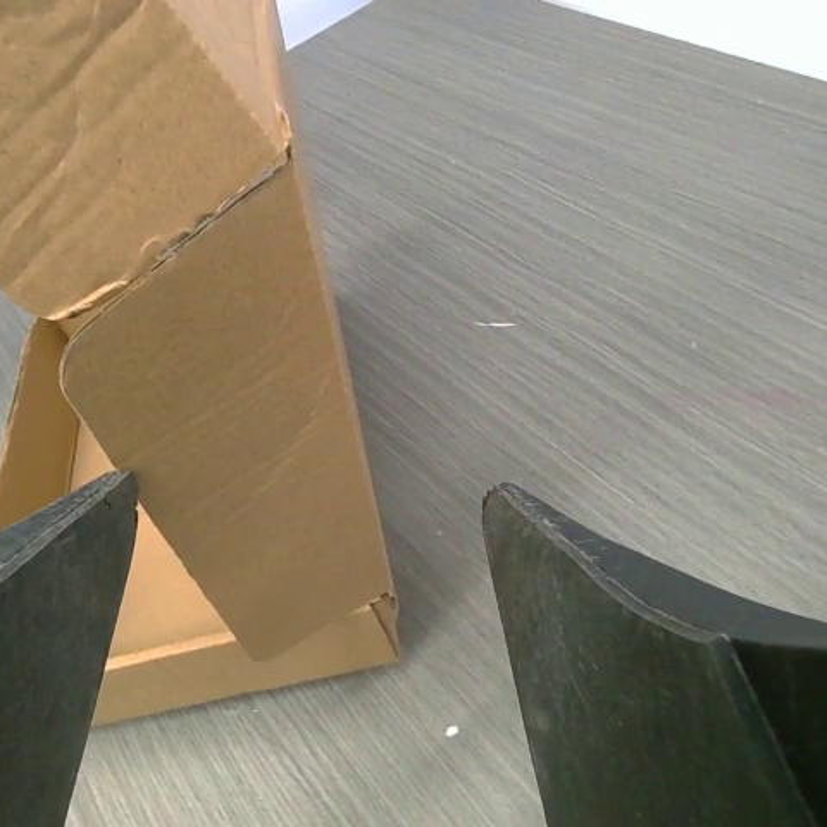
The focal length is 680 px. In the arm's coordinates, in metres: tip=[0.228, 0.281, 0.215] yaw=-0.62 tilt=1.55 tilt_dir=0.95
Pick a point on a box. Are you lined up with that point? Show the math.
Box: pixel (123, 164)
Going straight down, the gripper lands at: (410, 723)
Gap right in the image ≈ -0.013 m
Gap up in the image ≈ 0.020 m
Image right, in the arm's axes = (cos(yaw), sin(yaw)) = (cos(-0.62), sin(-0.62)) = (0.814, -0.581)
Image up, in the arm's axes = (-sin(yaw), cos(yaw)) = (0.581, 0.814)
Move = gap right · image right + gap up · image up = -0.013 · (0.814, -0.581) + 0.020 · (0.581, 0.814) = (0.001, 0.024) m
Goal = tip + move = (0.228, 0.281) + (0.001, 0.024) = (0.229, 0.305) m
Distance to move = √(0.001² + 0.024²) = 0.024 m
Lined up (within 0.02 m)? 0.024 ≥ 0.02, so no
